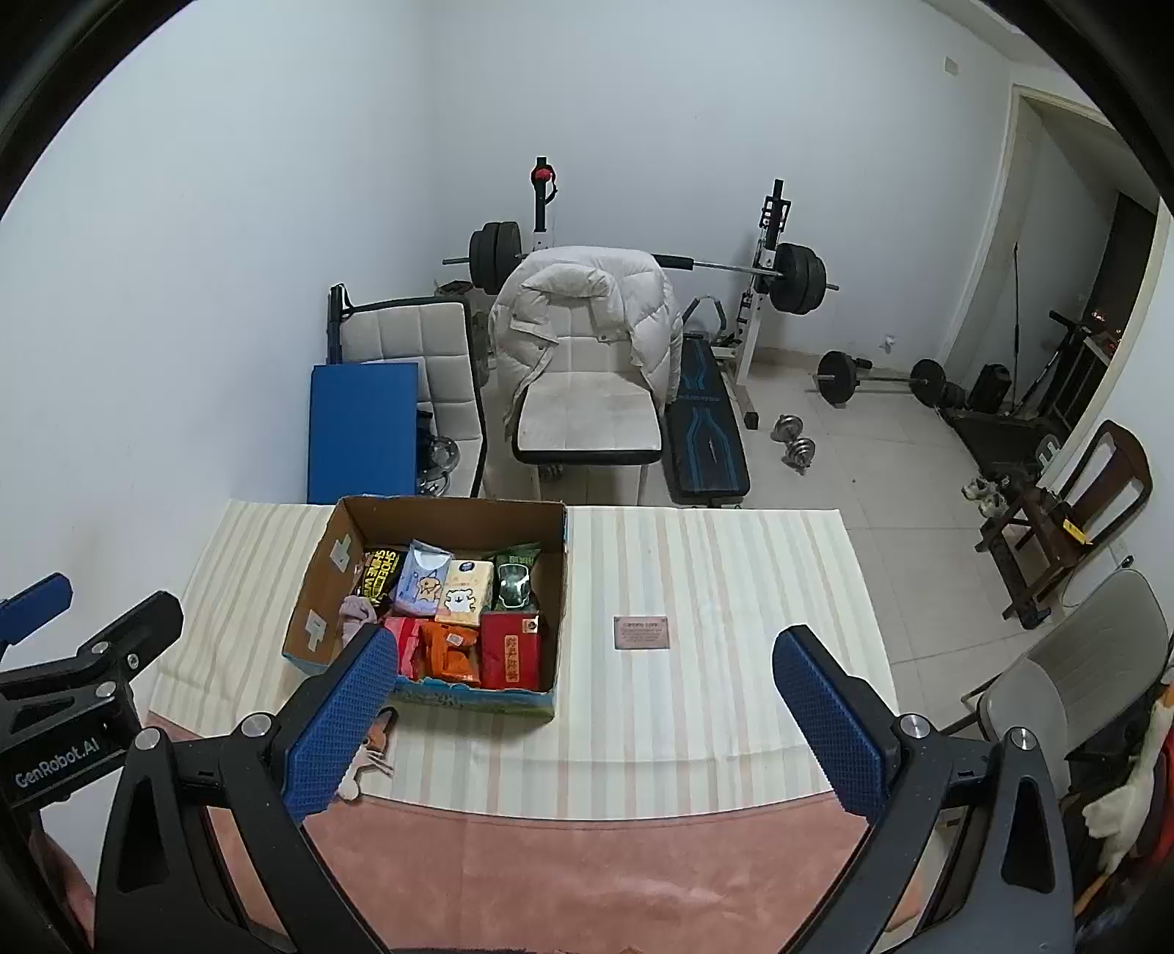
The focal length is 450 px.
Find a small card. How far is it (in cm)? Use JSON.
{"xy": [643, 633], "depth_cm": 56.9}
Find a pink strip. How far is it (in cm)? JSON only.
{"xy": [588, 859], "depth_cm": 37.7}
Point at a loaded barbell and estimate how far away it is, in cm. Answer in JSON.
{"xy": [797, 279], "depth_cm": 151.5}
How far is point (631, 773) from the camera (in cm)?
44.8
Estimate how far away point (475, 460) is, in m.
1.19
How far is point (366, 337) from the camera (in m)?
1.04
